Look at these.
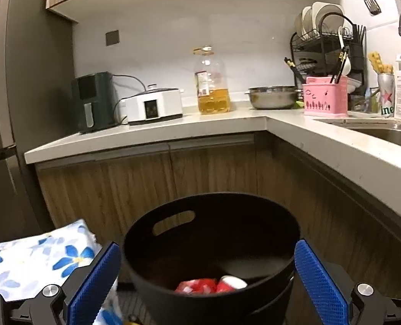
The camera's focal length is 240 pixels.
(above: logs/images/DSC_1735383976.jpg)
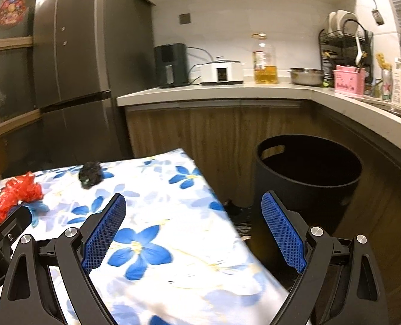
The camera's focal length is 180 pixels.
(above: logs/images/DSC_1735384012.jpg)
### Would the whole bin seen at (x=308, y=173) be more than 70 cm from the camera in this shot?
No

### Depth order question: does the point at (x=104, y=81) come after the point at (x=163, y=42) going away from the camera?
No

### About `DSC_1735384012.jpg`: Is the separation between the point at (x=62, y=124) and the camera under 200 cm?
Yes

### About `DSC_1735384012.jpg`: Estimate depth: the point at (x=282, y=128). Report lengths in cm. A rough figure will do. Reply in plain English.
Depth: 80 cm.

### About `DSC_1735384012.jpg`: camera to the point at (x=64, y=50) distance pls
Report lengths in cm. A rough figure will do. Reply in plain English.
Around 65 cm.

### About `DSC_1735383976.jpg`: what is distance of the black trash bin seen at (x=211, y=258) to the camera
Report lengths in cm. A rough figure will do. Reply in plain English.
Looks like 40 cm.

